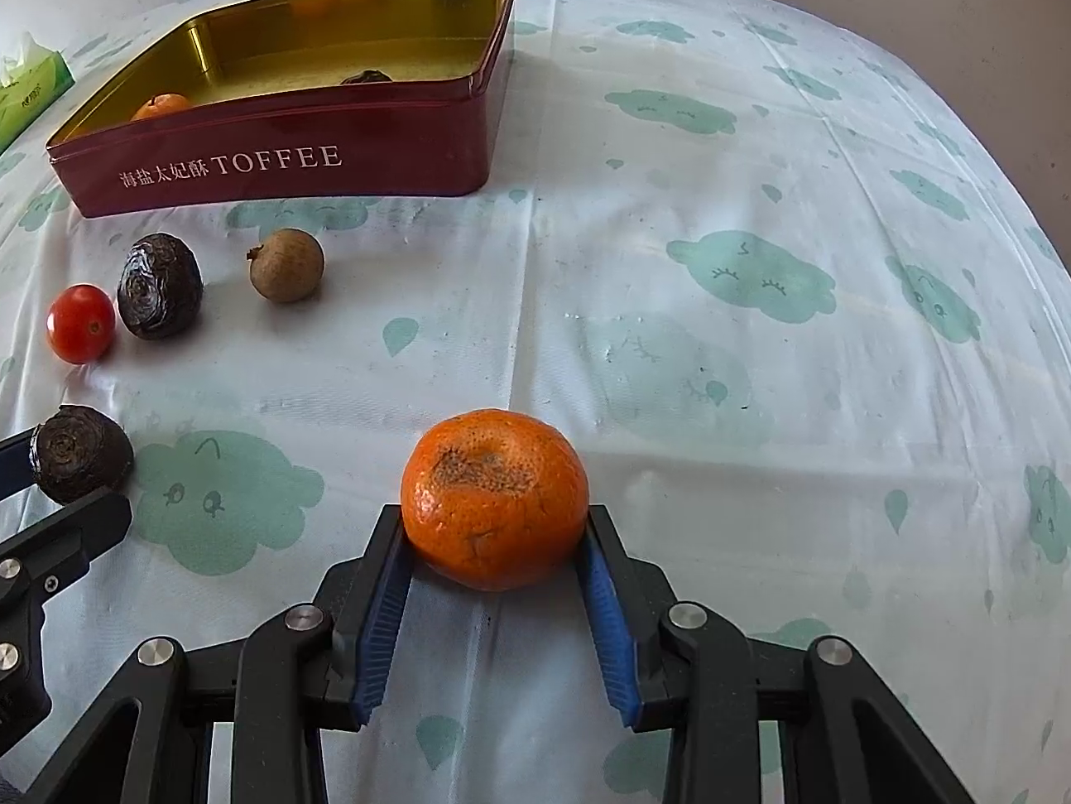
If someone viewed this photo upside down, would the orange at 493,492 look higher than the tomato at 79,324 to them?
yes
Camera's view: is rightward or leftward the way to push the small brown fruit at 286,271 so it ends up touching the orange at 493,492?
rightward
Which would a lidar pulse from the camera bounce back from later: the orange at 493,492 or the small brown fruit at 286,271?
the small brown fruit
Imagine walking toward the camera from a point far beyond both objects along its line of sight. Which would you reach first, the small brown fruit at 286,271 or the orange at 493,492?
the small brown fruit
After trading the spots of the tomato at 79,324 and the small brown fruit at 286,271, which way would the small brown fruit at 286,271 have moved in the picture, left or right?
left
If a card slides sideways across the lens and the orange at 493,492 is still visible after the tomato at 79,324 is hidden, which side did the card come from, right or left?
left
